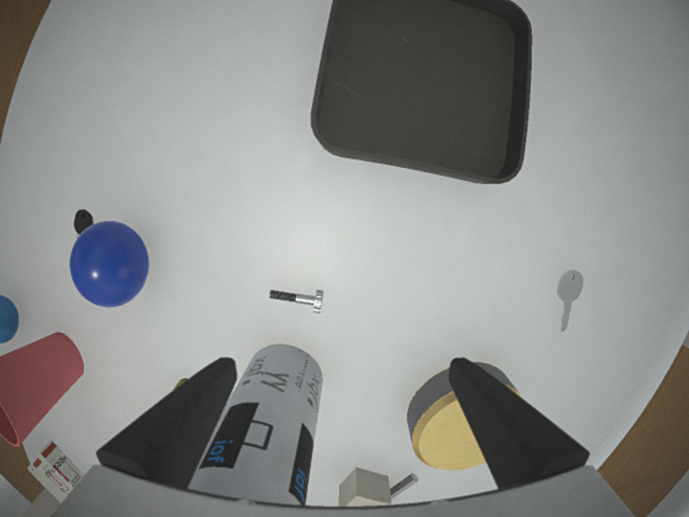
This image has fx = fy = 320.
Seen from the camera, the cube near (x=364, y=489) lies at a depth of 21 centimetres.
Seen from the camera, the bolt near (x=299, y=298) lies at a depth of 19 centimetres.
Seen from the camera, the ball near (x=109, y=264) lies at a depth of 15 centimetres.
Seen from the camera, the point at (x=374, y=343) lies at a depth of 21 centimetres.
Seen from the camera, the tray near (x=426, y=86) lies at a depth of 17 centimetres.
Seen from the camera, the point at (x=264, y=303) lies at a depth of 20 centimetres.
